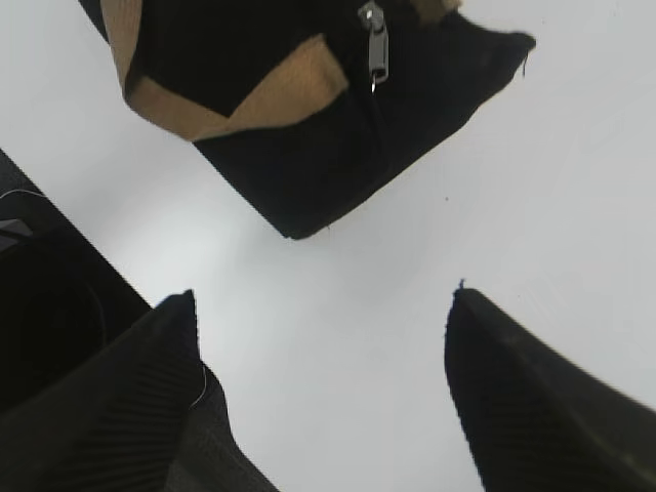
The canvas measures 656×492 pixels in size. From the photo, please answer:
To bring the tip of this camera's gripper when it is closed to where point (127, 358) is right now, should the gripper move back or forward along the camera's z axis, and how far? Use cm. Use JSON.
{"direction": "back", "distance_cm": 3.4}

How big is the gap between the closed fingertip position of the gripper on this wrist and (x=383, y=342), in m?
0.282

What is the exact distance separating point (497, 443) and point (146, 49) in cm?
28.7

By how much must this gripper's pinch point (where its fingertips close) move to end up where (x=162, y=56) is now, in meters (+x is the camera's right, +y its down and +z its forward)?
(-0.098, -0.126, 0.178)

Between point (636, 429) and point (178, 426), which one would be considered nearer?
point (636, 429)

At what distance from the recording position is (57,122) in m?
0.363

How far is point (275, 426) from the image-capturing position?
1.259ft

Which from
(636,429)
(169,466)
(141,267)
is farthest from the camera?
(141,267)

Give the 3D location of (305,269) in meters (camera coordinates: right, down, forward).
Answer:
(-0.019, 0.032, 0.385)

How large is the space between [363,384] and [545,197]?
20.7 centimetres

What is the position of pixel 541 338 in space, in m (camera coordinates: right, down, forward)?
(0.170, 0.089, 0.406)

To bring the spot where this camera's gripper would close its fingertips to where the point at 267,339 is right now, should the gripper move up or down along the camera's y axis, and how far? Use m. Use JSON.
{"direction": "down", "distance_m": 0.060}

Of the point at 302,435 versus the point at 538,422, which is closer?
the point at 538,422

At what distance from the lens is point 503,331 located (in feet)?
0.319

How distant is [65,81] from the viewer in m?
0.363

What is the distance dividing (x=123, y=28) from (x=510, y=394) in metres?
0.294

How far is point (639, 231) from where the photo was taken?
413 mm

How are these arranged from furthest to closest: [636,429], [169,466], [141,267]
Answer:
[141,267]
[169,466]
[636,429]

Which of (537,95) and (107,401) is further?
(537,95)

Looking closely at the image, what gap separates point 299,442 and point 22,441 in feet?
1.150

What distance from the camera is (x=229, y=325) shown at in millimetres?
379

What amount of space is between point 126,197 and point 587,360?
1.254 ft

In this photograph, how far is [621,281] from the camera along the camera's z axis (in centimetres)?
41.3

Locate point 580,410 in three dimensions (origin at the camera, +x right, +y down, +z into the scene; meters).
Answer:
(0.036, 0.026, 0.072)

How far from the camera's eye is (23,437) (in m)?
0.065

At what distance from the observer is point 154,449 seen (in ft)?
0.304

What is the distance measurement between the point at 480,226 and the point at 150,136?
0.261 m
